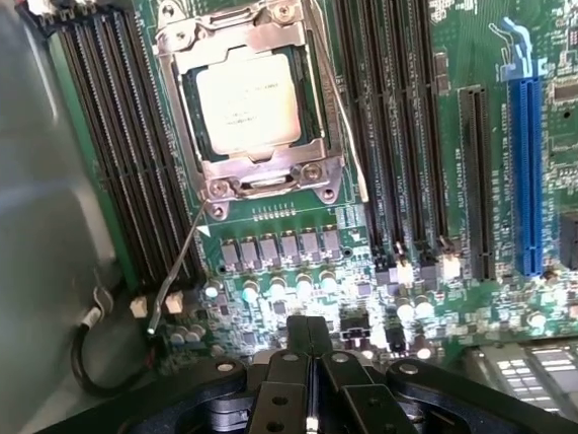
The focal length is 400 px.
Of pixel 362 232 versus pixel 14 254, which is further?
pixel 362 232

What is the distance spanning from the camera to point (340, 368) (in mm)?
104

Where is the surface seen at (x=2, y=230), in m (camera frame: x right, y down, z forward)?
(-0.111, 0.005, 0.150)

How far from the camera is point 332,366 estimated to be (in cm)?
10.5

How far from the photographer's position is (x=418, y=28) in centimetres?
16.7

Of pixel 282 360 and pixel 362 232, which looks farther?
pixel 362 232

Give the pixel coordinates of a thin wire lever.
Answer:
(162, 296)

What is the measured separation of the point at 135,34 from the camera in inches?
6.99

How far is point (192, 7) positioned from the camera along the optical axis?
0.572 ft

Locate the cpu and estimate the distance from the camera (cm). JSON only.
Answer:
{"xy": [248, 100], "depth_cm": 17.7}

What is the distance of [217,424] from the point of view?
0.098m

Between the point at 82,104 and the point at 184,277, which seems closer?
the point at 82,104

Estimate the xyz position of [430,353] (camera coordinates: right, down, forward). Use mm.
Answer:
(76, 73, 215)

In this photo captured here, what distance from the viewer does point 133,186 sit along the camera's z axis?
20.0 centimetres

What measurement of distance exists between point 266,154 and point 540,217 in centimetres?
12.6

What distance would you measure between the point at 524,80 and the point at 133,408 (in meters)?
0.180

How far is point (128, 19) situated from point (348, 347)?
19.5cm

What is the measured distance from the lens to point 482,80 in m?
0.174

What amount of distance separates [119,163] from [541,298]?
223 mm
